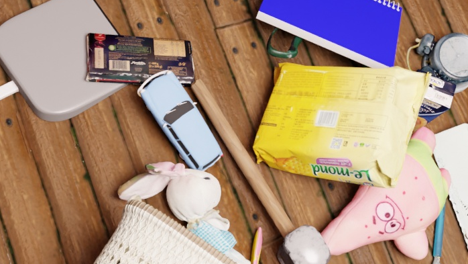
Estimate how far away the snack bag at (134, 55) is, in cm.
89.1
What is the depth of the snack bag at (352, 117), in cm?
83.7
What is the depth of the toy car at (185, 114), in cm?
85.6
